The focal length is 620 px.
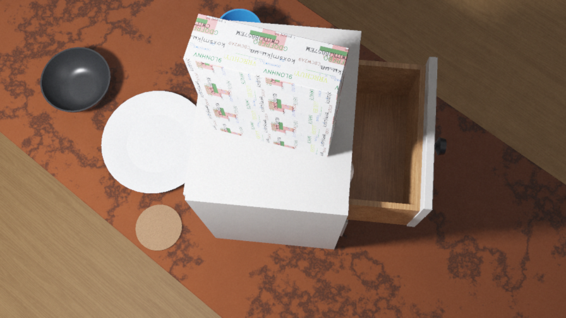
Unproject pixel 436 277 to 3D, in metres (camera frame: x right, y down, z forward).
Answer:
(0.274, 0.211, 1.098)

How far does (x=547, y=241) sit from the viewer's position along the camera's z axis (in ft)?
3.646

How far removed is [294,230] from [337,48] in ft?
1.324

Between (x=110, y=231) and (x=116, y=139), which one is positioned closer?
(x=116, y=139)

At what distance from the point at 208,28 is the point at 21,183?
141.6 cm

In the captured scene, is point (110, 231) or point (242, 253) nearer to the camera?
point (242, 253)

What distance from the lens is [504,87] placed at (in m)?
1.903

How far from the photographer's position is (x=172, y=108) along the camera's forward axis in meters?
1.189

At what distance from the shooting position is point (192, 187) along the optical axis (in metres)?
0.825

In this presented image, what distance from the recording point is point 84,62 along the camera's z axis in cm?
121.4

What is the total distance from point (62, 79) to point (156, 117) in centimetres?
20.6

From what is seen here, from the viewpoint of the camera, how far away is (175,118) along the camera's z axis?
3.903 feet

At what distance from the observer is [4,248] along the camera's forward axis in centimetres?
179.8

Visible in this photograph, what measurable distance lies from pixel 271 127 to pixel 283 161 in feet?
0.249

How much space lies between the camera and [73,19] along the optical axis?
126.0 centimetres

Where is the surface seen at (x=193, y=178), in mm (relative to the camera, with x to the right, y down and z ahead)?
(-120, 26, 829)

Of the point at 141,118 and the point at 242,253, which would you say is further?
the point at 141,118
